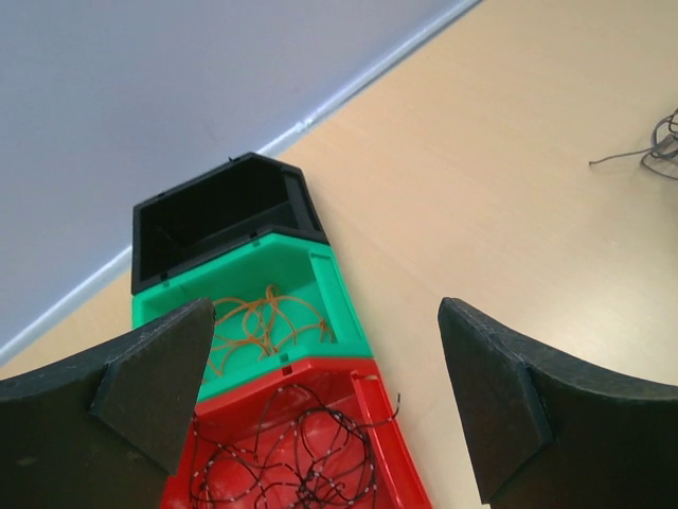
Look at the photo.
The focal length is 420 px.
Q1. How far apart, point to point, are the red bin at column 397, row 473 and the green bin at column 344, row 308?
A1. About 5.2 in

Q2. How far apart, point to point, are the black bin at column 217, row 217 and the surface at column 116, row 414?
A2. About 15.9 in

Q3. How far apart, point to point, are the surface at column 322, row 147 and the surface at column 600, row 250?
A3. About 12.9 in

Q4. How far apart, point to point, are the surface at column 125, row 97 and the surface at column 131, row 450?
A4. About 17.1 in

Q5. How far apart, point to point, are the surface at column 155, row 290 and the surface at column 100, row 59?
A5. About 9.1 in

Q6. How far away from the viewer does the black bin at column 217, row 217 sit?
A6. About 18.6 in

